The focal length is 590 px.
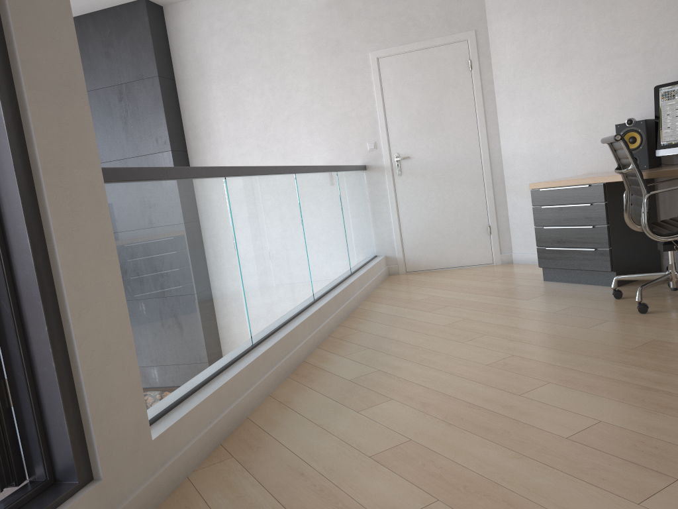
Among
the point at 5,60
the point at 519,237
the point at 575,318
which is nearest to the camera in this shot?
the point at 5,60

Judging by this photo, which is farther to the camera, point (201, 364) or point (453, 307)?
point (453, 307)

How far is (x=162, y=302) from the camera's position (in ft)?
7.26

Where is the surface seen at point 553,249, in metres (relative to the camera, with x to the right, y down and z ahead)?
(1.57, -0.04, 4.28)

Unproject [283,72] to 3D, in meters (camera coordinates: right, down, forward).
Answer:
(-0.54, -1.79, 5.78)

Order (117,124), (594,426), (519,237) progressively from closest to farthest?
(594,426), (519,237), (117,124)

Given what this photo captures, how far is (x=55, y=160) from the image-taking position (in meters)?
1.63

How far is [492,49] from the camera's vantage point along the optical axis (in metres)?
5.22

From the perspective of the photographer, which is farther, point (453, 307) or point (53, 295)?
point (453, 307)

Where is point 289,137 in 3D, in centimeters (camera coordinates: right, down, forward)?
(-49, -117, 586)

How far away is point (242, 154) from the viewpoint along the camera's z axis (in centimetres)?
602

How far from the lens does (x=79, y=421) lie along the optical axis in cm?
166

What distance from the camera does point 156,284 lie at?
7.18 ft

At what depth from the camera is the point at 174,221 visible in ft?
7.72

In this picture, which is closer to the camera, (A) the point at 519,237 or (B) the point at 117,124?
(A) the point at 519,237

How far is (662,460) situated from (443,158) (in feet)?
13.3

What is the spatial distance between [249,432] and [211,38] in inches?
184

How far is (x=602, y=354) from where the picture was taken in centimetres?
268

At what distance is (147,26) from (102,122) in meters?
1.08

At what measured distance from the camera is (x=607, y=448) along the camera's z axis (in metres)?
1.84

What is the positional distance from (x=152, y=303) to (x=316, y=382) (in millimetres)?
1022

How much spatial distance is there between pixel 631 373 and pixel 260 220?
1.92 m

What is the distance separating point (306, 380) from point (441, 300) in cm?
169
